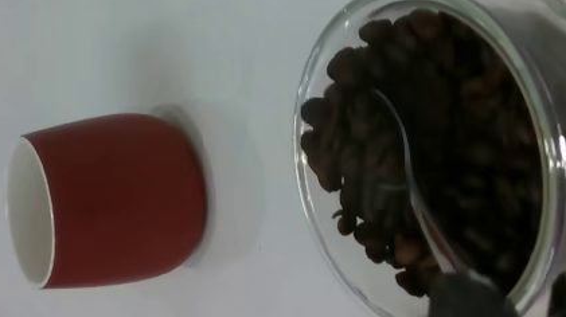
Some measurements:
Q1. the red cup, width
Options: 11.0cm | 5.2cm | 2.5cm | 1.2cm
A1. 11.0cm

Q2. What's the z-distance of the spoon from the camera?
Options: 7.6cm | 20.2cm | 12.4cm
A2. 20.2cm

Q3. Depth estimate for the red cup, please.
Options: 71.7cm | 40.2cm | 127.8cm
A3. 40.2cm

